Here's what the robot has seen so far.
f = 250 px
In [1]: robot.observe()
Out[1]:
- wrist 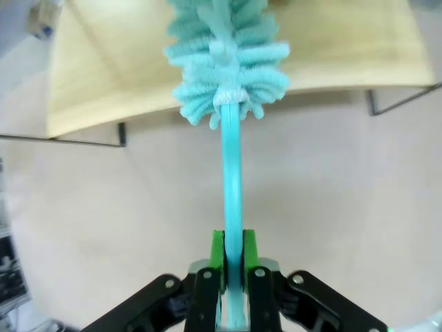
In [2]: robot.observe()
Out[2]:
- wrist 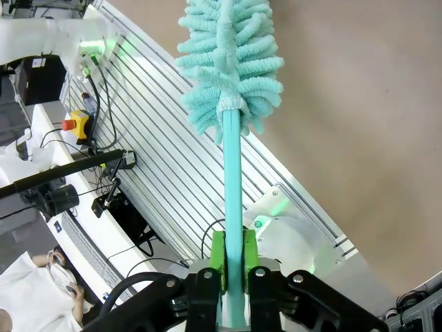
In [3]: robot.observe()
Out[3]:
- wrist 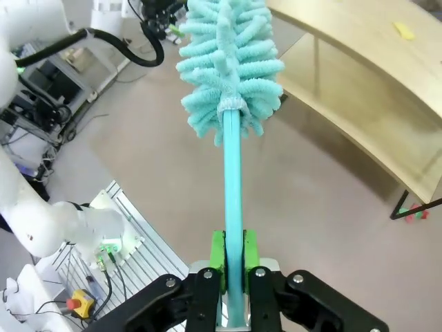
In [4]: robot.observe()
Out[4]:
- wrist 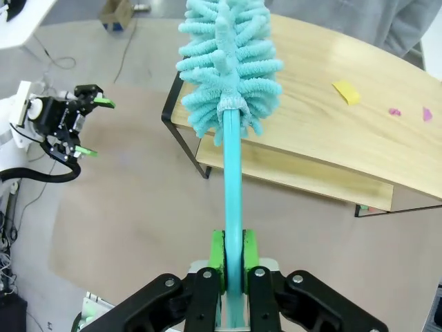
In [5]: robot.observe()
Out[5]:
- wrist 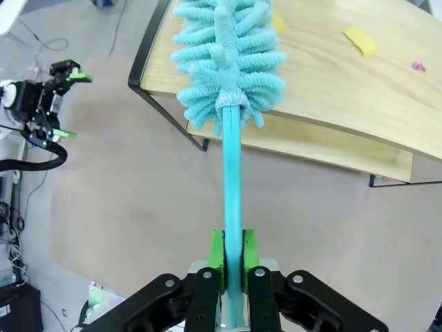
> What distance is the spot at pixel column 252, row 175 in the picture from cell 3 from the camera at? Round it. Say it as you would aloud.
Fifty-eight centimetres
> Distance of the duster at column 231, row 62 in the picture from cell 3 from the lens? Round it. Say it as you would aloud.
Thirteen centimetres
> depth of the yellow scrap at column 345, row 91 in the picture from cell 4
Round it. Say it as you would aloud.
Twenty-seven centimetres
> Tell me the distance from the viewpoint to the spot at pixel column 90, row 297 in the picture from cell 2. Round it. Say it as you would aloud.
One hundred thirteen centimetres
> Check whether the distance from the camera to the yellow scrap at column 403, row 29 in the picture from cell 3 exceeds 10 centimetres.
Yes
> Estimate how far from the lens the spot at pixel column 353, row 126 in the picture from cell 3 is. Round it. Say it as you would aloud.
Thirty-nine centimetres
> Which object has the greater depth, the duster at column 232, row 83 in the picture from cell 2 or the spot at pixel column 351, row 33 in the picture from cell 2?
The spot at pixel column 351, row 33 in the picture from cell 2
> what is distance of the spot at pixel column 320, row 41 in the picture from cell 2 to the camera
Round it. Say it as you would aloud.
Twenty-eight centimetres
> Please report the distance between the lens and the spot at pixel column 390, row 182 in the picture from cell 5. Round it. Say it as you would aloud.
Fifty centimetres
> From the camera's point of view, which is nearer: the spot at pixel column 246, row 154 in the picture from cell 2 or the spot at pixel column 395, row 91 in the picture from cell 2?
The spot at pixel column 395, row 91 in the picture from cell 2
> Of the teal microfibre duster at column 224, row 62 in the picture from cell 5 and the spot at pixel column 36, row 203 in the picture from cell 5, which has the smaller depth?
The teal microfibre duster at column 224, row 62 in the picture from cell 5
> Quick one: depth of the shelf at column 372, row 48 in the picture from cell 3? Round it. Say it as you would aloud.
Twenty-three centimetres
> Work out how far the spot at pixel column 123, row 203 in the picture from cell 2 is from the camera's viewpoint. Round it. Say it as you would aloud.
Eighty centimetres
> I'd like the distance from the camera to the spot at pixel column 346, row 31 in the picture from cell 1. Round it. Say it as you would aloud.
Seventeen centimetres
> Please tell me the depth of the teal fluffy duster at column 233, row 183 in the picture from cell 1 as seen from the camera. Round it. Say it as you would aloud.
Thirteen centimetres
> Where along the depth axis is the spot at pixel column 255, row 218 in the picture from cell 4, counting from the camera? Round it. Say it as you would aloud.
Fifty-eight centimetres
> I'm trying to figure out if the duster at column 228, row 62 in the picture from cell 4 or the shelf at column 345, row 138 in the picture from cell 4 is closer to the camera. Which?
The duster
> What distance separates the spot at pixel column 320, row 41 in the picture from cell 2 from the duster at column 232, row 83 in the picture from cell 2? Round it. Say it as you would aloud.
Twenty-three centimetres
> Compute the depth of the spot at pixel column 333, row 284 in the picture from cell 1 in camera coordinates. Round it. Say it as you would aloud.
Thirty-four centimetres
